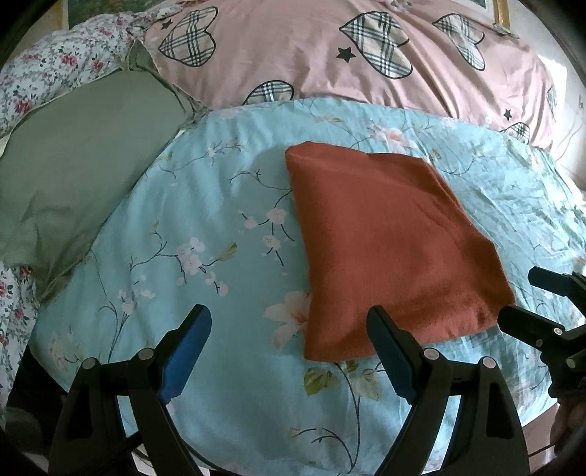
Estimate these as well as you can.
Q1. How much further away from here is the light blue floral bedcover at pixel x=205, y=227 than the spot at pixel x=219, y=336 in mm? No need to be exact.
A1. ~97 mm

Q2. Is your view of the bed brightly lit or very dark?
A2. Brightly lit

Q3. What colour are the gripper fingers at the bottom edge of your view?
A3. The gripper fingers are black.

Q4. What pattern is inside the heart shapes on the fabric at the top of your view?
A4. Black and white plaid

